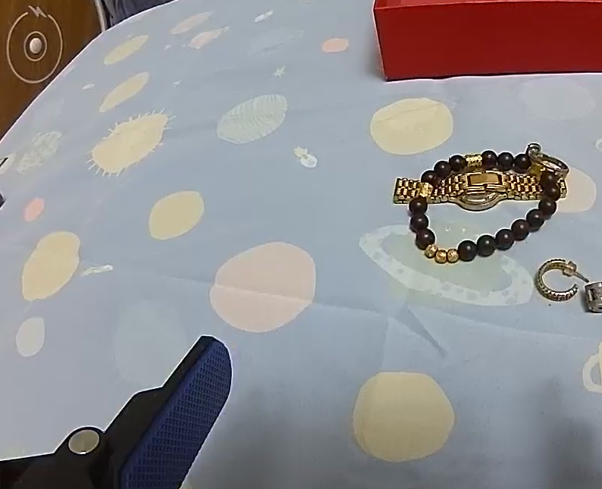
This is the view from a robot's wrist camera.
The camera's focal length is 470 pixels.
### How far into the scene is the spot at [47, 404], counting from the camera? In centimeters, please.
19.6 centimeters

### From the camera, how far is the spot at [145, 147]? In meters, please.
0.303 meters

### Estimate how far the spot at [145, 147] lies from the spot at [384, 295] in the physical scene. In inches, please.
8.0 inches

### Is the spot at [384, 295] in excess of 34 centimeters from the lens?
no

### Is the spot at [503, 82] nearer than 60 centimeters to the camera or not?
yes

